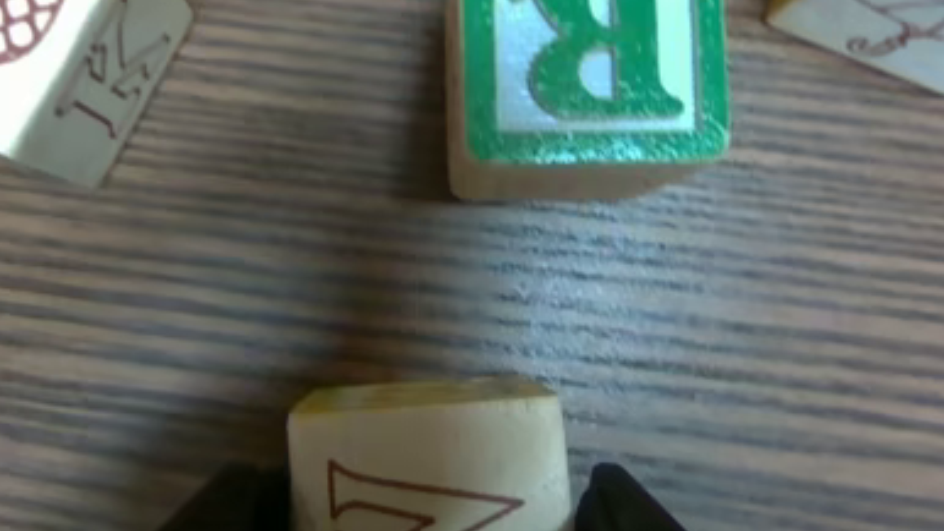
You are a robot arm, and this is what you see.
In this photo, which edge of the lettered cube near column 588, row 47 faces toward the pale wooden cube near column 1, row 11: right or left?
left
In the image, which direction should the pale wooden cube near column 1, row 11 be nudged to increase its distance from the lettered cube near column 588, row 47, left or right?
left
